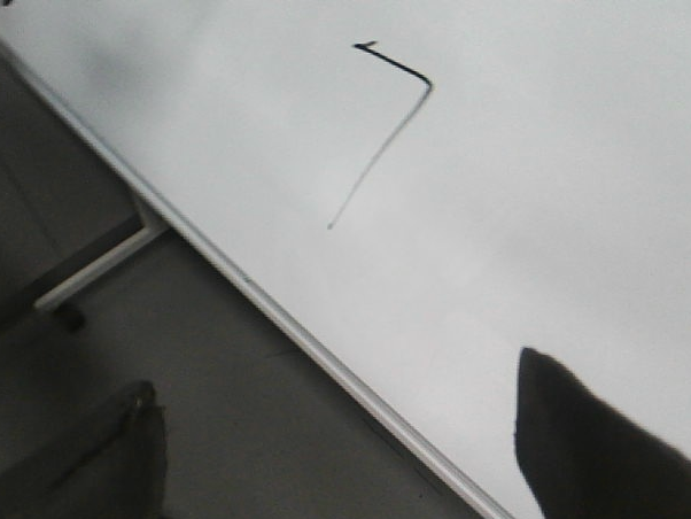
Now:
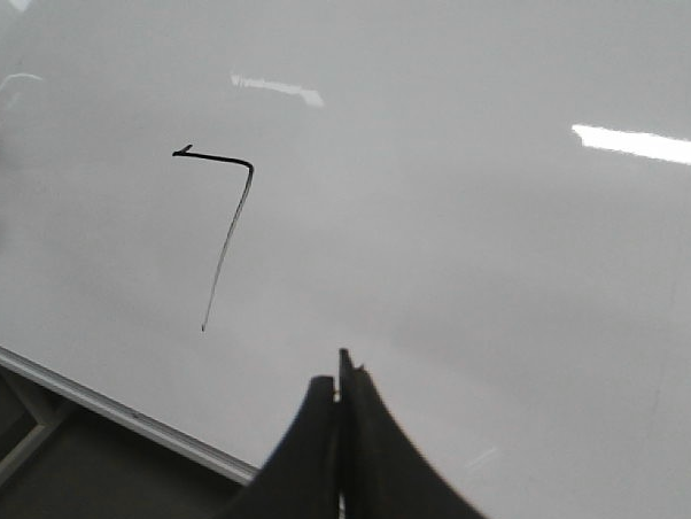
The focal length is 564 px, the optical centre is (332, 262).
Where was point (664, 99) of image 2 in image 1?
out of view
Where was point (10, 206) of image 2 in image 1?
[179, 44]
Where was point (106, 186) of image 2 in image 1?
[275, 55]
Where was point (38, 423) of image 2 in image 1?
[145, 226]
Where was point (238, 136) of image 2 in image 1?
[427, 47]
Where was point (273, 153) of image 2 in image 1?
[460, 78]
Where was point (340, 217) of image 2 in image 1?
[507, 170]
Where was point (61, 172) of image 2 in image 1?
[235, 26]
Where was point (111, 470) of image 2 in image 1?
[197, 286]
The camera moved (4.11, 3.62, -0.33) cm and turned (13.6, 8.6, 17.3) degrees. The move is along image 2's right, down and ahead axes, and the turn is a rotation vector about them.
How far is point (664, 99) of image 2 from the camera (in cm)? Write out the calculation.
Same point in image 1: out of view, so can't triangulate
Depth by eye ~ 28.8 cm
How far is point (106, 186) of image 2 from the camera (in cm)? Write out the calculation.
Same point in image 1: (275, 55)
Lens distortion: small
With the camera's turn undone = (275, 55) rotated by (-13.6, -8.6, -17.3) degrees = (155, 229)
Disparity in x = 155 - 106 = 49 px
Pixels from centre = 155 - 332 = -177 px
Depth = (focal length * move right - pixels from centre * move ahead) / disparity = (564 * 4.11 - (-177) * (-0.33)) / 49 = (2318.04 - 58.41) / 49 = 2259.63 / 49 = 46.1 cm
